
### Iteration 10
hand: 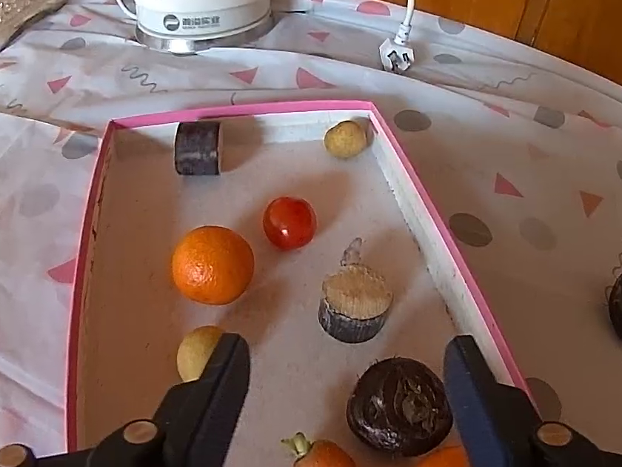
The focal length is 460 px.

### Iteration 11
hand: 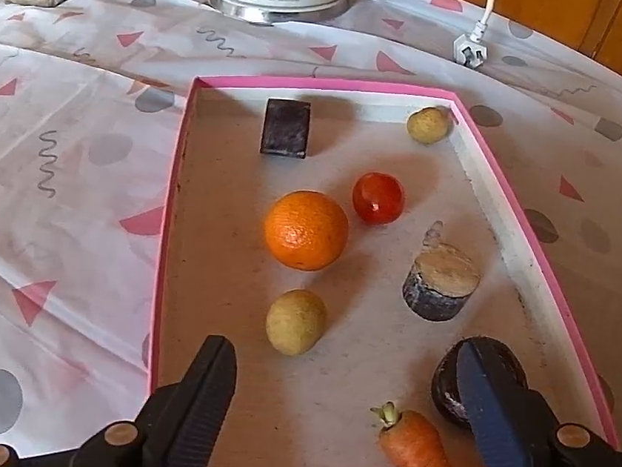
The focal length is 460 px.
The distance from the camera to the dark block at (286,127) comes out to 25.4 cm.
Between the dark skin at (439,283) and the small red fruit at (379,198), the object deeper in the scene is the small red fruit.
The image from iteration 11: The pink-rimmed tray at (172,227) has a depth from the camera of 21.0 cm.
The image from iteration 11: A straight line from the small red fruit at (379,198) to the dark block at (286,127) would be 6.6 cm long.
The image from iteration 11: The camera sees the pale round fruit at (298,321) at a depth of 18.5 cm.
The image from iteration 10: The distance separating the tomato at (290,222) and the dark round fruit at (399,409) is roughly 11.3 cm.
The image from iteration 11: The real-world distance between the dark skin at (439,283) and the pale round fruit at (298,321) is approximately 6.9 cm.
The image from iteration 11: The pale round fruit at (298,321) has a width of 2.8 cm.
